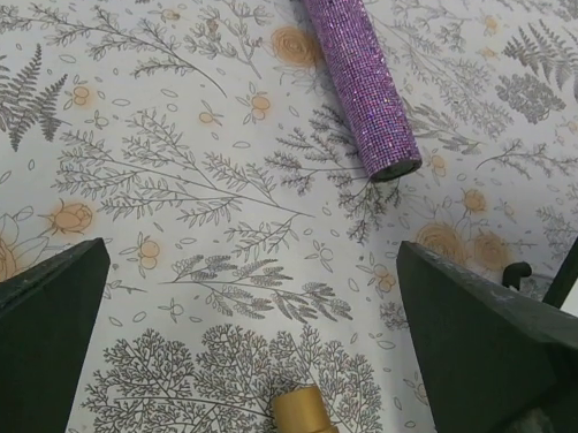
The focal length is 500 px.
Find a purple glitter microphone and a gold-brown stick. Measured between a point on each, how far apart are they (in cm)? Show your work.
Purple glitter microphone: at (348, 59), depth ≈ 34.0 cm
Gold-brown stick: at (307, 427), depth ≈ 23.0 cm
Difference across the image ≈ 20.4 cm
Depth difference = 34.0 - 23.0 = 11.0 cm
Distance = sqrt(difference across the image^2 + depth difference^2) = sqrt(20.4^2 + 11.0^2) = 23.2 cm
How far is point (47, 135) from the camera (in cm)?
28.5
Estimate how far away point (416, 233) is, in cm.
33.1
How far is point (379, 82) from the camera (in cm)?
33.1
